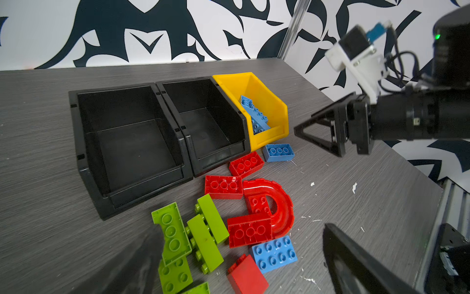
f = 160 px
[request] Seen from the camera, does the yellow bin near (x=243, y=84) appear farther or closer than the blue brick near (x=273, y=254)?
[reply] Farther
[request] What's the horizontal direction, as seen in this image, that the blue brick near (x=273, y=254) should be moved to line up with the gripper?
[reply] Left
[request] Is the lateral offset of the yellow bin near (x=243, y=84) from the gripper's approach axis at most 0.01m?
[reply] No
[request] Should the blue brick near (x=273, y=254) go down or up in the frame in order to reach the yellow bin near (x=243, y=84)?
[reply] Up
